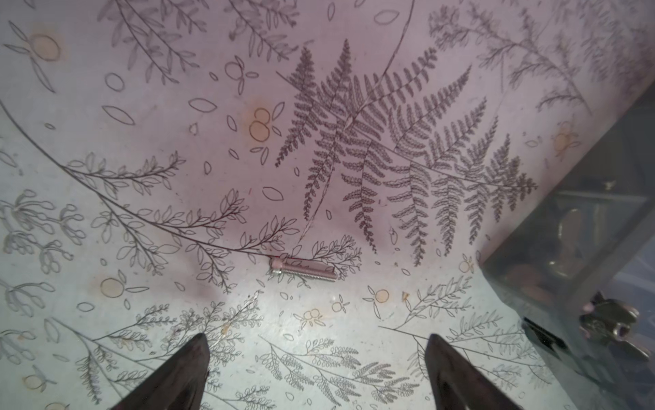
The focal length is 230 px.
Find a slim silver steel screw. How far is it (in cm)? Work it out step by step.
Position in the image: (280, 268)
Edge pixels: (270, 264), (336, 275)
Apparent span = √((336 - 270)² + (275 - 264)²) = 67 px
Actual span ≈ 3.5 cm
Depth = focal length · actual span / apparent span = 230 · 3.5 / 67 = 12.0 cm
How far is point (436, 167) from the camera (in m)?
0.125
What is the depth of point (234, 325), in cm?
11.9
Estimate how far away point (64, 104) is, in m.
0.088
